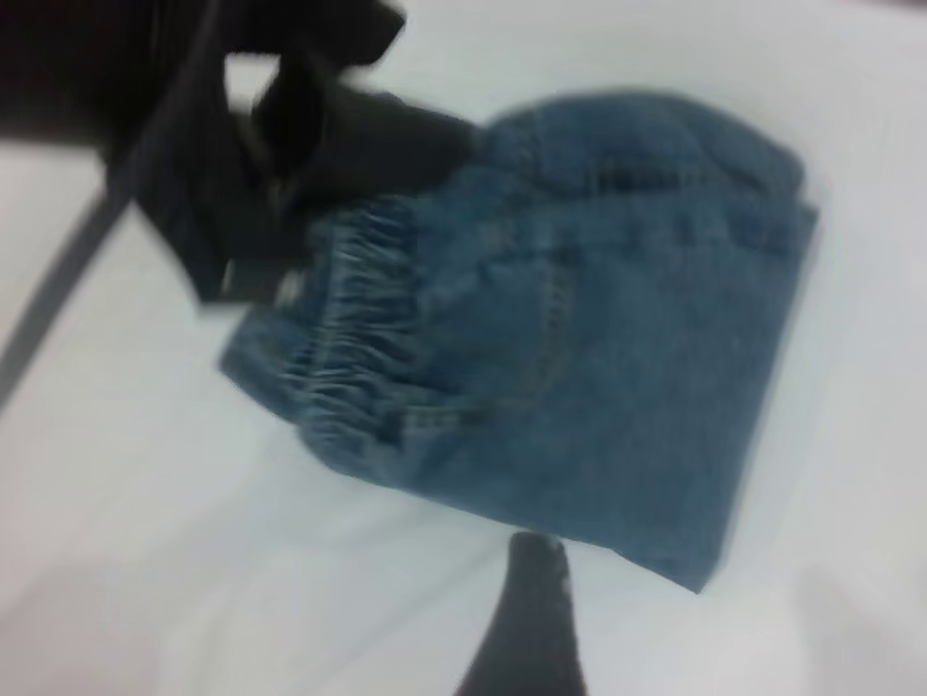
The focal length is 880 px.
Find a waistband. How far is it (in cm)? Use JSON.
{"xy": [355, 326], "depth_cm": 44.7}
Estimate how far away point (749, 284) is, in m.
0.383
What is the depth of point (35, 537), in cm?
56.0
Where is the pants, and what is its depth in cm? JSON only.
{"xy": [609, 334], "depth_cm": 39.2}
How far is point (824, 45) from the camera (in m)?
0.434
